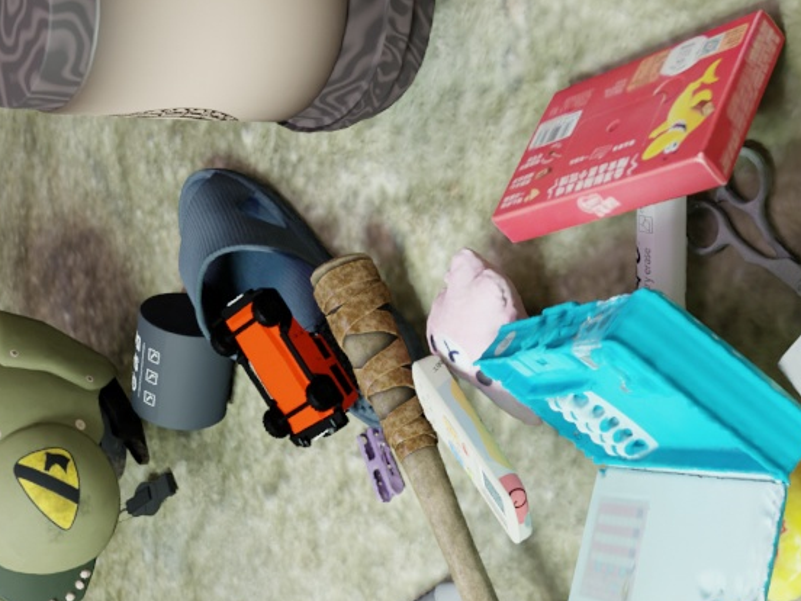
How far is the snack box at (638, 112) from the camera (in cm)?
62.3
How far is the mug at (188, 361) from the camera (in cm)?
99.2
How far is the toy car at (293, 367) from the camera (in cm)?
81.3
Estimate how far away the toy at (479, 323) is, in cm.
73.8
